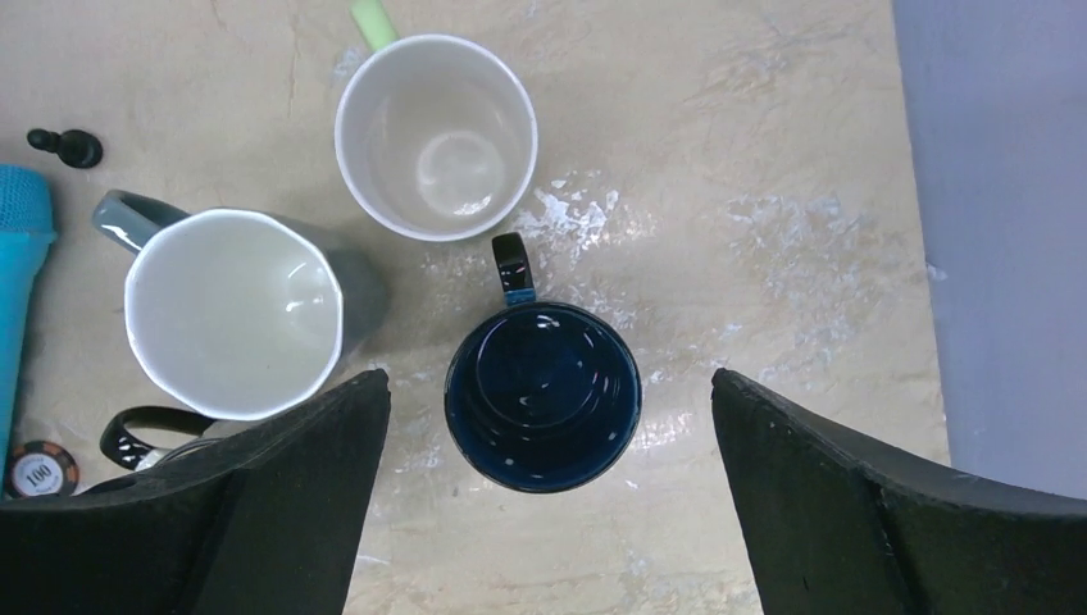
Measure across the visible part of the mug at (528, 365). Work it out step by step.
True size ≈ 8.6 cm
Edges: (462, 343), (640, 403)
Apparent size = √((640 - 462)² + (403 - 343)²) = 188 px
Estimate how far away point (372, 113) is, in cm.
23.5
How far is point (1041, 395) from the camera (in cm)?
31.3
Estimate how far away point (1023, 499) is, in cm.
6.5
